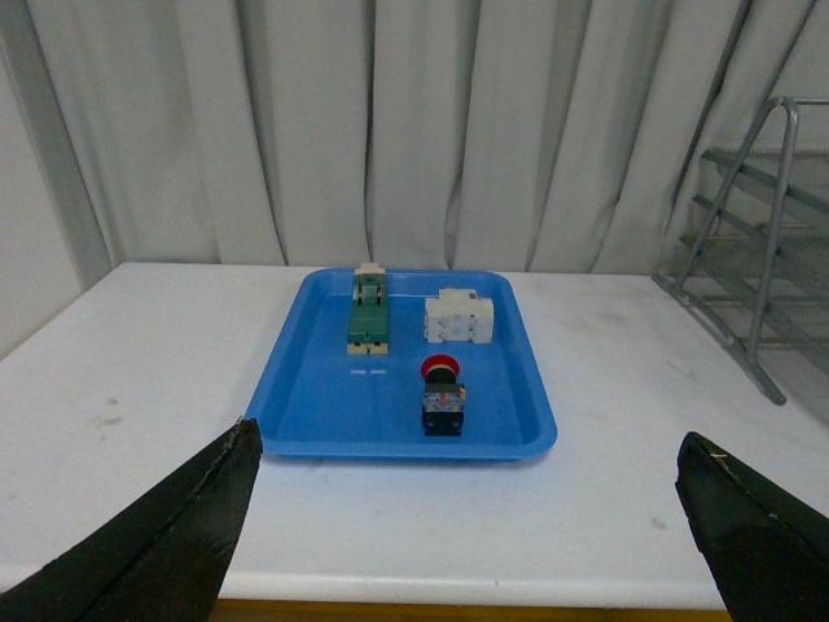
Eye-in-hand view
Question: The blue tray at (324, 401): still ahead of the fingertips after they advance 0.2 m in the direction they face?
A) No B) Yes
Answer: B)

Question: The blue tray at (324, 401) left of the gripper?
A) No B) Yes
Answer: B)

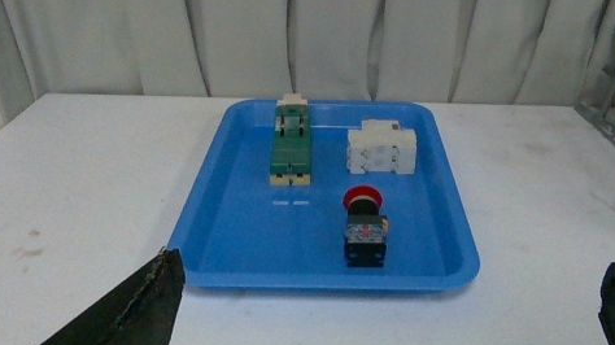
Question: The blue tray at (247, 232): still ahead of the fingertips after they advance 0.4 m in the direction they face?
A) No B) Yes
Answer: A)

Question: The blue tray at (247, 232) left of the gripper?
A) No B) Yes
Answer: B)

